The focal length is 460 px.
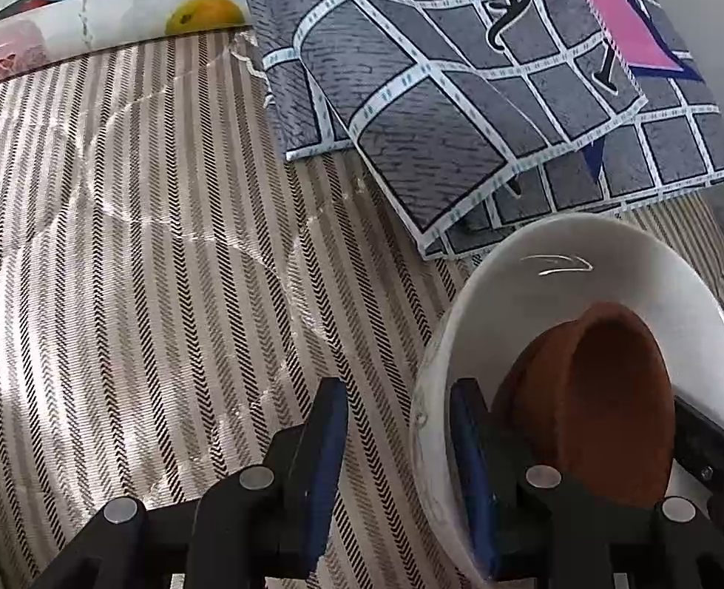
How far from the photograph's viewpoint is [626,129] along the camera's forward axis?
0.665ft

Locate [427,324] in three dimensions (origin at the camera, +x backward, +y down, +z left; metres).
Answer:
(-0.161, 0.011, -0.023)

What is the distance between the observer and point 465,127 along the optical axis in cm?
12.5

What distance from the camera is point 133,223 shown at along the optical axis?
154 mm

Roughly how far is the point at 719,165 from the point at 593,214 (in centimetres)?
16.1

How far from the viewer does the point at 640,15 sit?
0.651ft

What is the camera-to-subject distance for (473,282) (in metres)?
0.102

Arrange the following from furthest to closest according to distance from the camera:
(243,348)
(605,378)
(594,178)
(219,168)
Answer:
(594,178)
(219,168)
(243,348)
(605,378)

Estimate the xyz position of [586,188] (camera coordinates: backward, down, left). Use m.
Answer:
(-0.197, -0.051, -0.108)

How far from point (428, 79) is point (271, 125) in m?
0.080

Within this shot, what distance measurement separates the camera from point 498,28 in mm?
179

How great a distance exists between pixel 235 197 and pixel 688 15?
43.1 centimetres

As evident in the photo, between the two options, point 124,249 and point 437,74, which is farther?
point 124,249

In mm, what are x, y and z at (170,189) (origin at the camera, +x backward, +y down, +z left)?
(-162, -40, 74)

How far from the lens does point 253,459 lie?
133 mm

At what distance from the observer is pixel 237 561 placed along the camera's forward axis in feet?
0.191

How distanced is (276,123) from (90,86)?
0.322ft

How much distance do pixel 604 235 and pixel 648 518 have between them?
3.49 inches

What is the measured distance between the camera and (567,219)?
0.118 m

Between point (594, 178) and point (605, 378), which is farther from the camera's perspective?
point (594, 178)

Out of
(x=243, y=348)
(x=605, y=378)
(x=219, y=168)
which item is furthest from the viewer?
(x=219, y=168)

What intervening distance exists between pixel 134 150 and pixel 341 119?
0.297ft

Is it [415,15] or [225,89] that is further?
[225,89]
